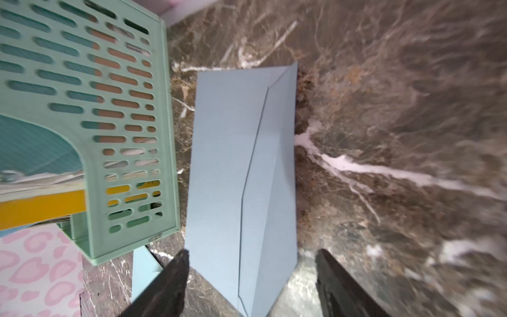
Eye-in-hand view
Which way should the camera turn, left or right, for the green file organizer at 85,66 to still be visible after whatever is at the centre of the current view has left the frame?
left
Tapping the green file organizer at 85,66 on its right edge sends it which way, away from the centre or toward the centre of the image?
away from the centre
